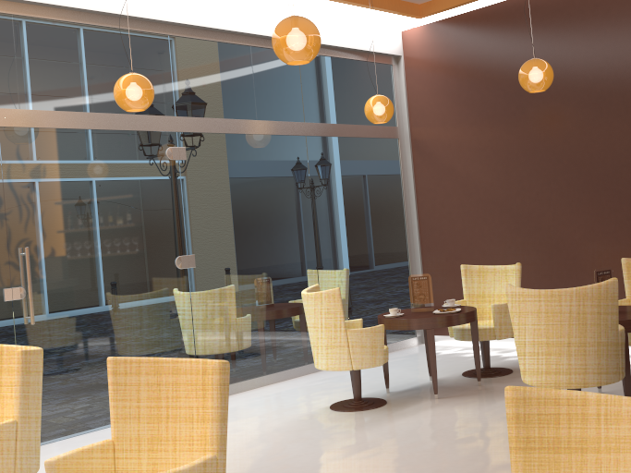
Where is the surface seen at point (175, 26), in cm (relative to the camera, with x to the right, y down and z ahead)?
(-130, -196, 766)

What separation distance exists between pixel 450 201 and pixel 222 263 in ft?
9.88

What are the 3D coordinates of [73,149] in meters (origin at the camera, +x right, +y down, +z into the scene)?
(-2.00, -0.73, 6.89)

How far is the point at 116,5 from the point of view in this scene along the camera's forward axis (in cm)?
715

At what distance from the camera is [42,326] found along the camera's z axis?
6642 millimetres

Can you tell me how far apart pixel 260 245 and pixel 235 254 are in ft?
1.12

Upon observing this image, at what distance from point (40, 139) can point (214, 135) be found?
1747mm

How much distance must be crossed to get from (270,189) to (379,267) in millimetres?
1815

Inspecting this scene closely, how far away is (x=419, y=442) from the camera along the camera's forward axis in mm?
5516

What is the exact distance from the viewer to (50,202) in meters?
6.73

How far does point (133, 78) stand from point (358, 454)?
3.14 metres

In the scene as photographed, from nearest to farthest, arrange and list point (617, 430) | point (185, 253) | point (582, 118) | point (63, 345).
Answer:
point (617, 430) < point (63, 345) < point (185, 253) < point (582, 118)

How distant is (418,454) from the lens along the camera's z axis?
5259 mm

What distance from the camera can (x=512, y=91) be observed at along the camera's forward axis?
8.78 meters

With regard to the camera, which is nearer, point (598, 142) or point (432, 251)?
point (598, 142)

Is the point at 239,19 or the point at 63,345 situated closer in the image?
the point at 63,345

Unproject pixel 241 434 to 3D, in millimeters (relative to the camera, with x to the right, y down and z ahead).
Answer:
(-552, 1490, 6271)

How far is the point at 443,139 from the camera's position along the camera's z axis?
9502mm

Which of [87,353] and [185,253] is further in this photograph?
[185,253]

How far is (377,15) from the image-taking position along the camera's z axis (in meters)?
9.29

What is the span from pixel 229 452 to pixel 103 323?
1853 mm

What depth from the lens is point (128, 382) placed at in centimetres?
361

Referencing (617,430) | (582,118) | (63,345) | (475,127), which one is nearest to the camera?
(617,430)
